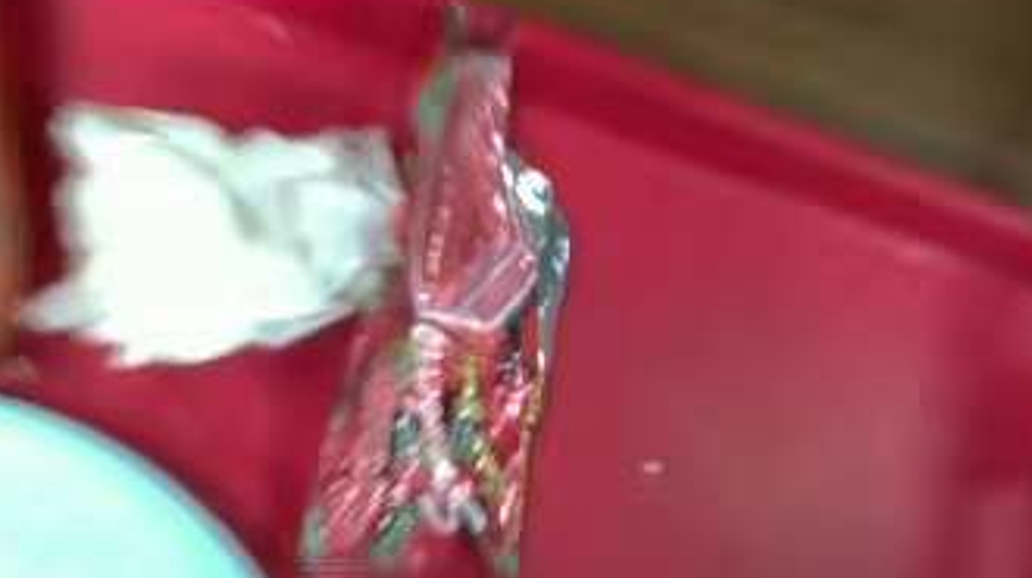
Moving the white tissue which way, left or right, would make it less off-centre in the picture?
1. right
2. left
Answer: 1
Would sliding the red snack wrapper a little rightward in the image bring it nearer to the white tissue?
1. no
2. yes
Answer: 1
